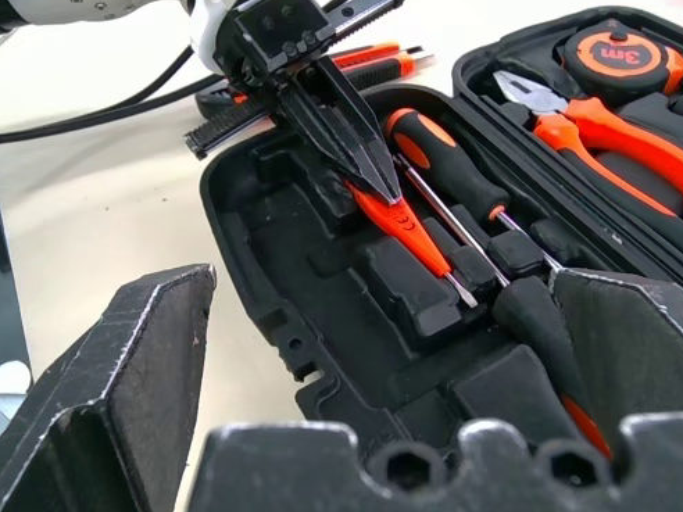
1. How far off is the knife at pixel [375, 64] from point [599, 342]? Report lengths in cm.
29.7 cm
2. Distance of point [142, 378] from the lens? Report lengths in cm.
The camera is 6.7 cm from point [142, 378].
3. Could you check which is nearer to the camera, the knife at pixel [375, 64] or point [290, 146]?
Should be point [290, 146].
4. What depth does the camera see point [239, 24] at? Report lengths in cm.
That's 23.7 cm.
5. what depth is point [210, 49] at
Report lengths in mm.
It's 266 mm away.
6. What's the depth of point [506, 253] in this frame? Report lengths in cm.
Approximately 22.9 cm.
